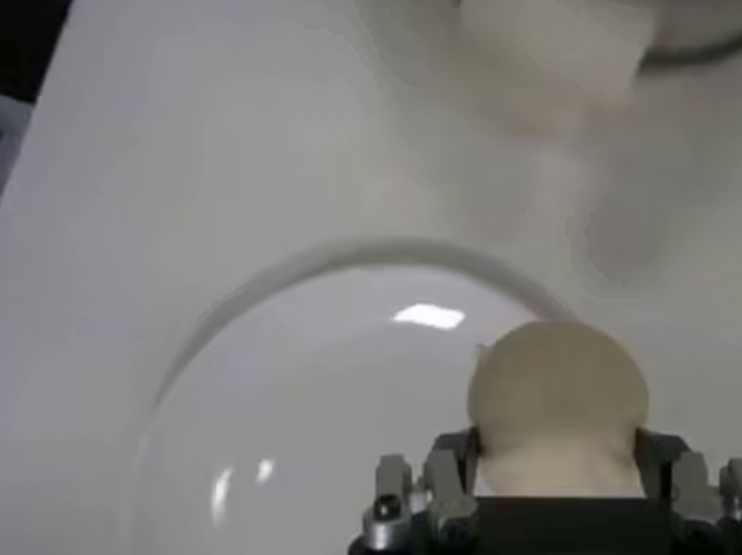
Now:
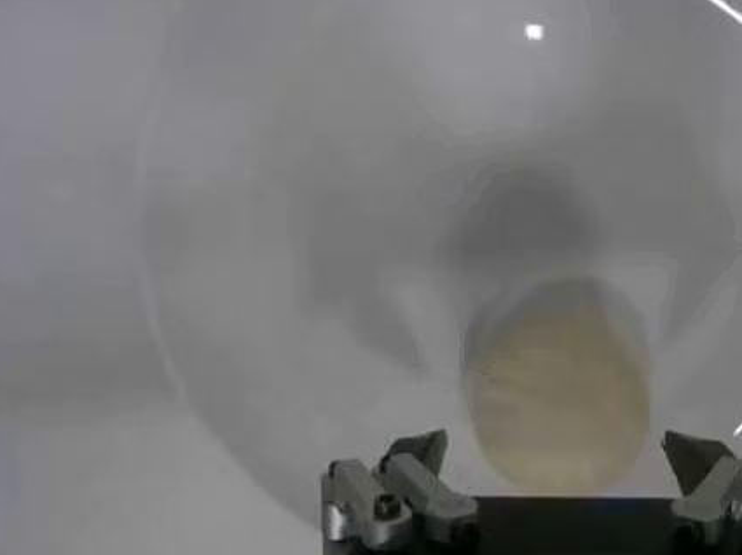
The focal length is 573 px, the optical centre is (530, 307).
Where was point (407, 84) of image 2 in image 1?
[345, 397]
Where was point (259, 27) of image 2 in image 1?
[268, 339]
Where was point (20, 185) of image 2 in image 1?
[70, 378]
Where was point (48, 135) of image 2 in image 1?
[105, 352]
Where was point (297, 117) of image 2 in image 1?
[267, 396]
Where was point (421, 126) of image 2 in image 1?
[343, 424]
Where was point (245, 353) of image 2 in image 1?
[164, 533]
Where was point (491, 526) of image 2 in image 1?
on the gripper
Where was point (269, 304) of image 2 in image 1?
[195, 505]
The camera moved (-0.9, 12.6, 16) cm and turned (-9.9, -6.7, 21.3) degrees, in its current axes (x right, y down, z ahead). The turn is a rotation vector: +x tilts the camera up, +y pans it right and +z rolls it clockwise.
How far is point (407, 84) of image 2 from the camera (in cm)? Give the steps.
In image 1: (345, 397)
Lens distortion: small
Corrected for the turn = (345, 397) rotated by (9.9, 6.7, -21.3) degrees = (443, 344)
Parallax in y = 344 - 84 = 260 px
Pixels from centre = 344 - 307 = 37 px
Depth = (focal length · move down - pixels from centre · move ahead) / parallax = (573 · 12.6 - 37 · 16) / 260 = (7219.8 - 592) / 260 = 6627.8 / 260 = 25.5 cm
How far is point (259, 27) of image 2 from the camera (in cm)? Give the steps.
In image 1: (268, 339)
Lens distortion: small
Corrected for the turn = (268, 339) rotated by (9.9, 6.7, -21.3) degrees = (356, 319)
Parallax in y = 319 - 27 = 292 px
Pixels from centre = 319 - 307 = 12 px
Depth = (focal length · move down - pixels from centre · move ahead) / parallax = (573 · 12.6 - 12 · 16) / 292 = (7219.8 - 192) / 292 = 7027.8 / 292 = 24.1 cm
